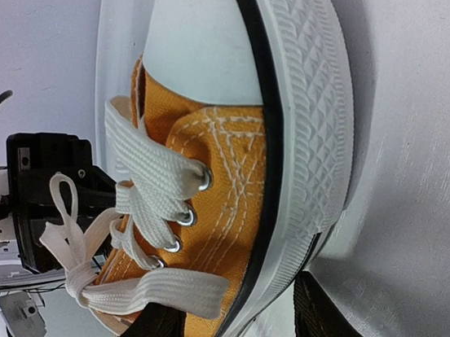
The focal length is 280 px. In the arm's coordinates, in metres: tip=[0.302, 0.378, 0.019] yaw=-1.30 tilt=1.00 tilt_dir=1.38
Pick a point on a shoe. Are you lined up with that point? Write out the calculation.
Shoe: at (231, 133)
Going straight down, the gripper lands at: (287, 265)
Offset right in the image ~ 0.018 m (measured in the arm's xy plane; from this camera angle, the point appears left of the landing spot)
Offset up in the image ~ 0.055 m
Image right, in the arm's axes = (cos(yaw), sin(yaw)) = (cos(-1.30), sin(-1.30)) = (0.267, -0.964)
Image up, in the arm's axes = (-sin(yaw), cos(yaw)) = (0.964, 0.267)
Move = offset right * image right + offset up * image up = 0.018 * (0.267, -0.964) + 0.055 * (0.964, 0.267) = (0.058, -0.003) m
Target = tip + move = (0.302, 0.378) + (0.058, -0.003) = (0.360, 0.375) m
Distance to move = sqrt(0.058**2 + (-0.003)**2) = 0.058 m
Lined up (within 0.02 m)? 0.058 >= 0.02, so no
